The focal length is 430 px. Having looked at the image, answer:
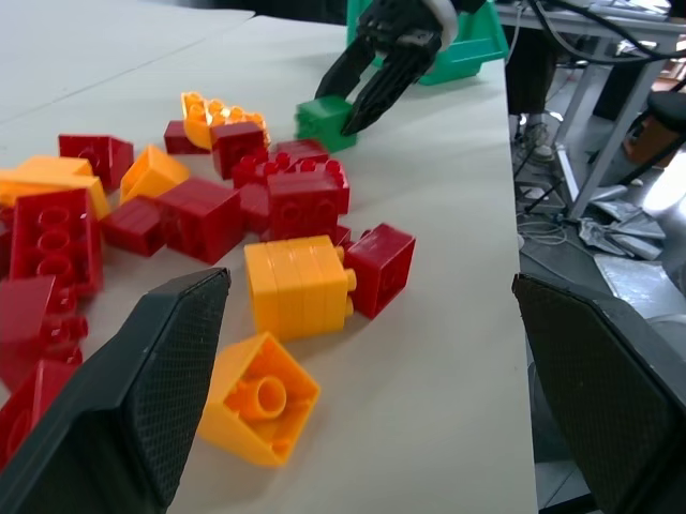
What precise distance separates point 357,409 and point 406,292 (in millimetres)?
74

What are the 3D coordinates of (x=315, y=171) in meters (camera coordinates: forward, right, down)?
(0.213, -0.014, -0.044)

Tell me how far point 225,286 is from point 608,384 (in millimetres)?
79

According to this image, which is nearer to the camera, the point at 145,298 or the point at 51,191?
the point at 145,298

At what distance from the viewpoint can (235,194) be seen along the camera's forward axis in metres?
0.215

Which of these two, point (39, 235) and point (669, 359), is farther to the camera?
point (39, 235)

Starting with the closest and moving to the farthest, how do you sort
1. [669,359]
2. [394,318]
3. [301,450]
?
[669,359] → [301,450] → [394,318]

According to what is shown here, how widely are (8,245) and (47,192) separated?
3.4 cm

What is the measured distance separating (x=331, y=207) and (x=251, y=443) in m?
0.112

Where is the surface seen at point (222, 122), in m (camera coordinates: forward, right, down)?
(0.295, -0.084, -0.095)

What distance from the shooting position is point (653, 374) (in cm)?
6.0

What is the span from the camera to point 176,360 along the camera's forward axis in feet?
0.230

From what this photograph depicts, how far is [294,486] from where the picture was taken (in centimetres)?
12.9

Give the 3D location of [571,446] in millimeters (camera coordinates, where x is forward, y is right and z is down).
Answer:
(77, 42, 35)

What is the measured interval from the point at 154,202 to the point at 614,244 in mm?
1545

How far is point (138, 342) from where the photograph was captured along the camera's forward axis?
6.4 centimetres

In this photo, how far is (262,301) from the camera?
166 mm

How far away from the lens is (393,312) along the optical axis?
0.199m

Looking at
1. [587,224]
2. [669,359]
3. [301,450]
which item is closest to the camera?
[669,359]

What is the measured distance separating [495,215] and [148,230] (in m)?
0.211

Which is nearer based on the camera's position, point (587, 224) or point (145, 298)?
point (145, 298)

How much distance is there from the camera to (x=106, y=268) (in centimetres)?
20.5

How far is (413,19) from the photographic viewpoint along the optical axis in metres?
0.294
